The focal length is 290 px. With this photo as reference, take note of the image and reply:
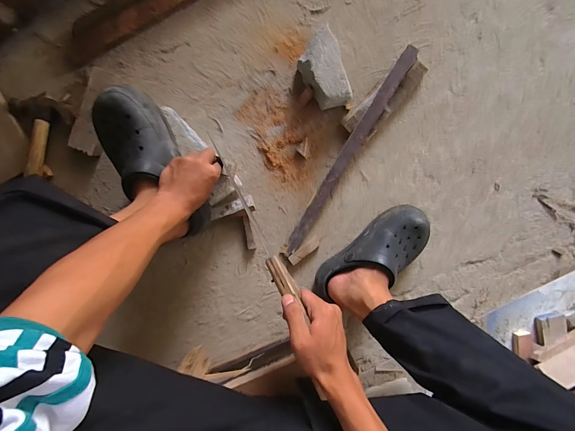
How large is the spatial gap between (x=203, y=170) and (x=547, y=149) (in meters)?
0.750

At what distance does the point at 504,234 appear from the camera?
667mm

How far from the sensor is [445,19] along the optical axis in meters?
0.614

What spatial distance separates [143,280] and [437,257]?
0.675 metres

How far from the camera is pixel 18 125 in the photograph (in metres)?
0.588

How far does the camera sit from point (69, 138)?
58.0 centimetres

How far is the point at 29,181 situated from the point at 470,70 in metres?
0.809

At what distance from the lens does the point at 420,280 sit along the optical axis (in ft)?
2.193

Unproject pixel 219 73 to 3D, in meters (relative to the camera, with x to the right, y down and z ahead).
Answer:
(-0.146, -0.304, 0.615)

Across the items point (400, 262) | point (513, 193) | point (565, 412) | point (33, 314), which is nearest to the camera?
point (33, 314)

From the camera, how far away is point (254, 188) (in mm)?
638

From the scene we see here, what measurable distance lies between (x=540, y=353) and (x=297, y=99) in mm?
791

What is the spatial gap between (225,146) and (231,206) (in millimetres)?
134

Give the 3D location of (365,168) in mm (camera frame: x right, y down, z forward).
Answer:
(176, -105, 644)

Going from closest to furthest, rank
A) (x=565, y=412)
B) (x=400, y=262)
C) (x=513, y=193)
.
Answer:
1. (x=565, y=412)
2. (x=400, y=262)
3. (x=513, y=193)

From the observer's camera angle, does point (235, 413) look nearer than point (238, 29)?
Yes

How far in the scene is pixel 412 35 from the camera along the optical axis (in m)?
0.614

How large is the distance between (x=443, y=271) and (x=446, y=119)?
1.136ft

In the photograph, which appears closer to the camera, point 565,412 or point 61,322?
point 61,322

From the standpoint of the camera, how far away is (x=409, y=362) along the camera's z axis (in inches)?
18.20

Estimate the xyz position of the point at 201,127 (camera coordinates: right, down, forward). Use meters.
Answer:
(-0.189, -0.195, 0.631)

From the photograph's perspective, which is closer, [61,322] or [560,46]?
[61,322]

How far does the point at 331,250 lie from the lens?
2.158ft
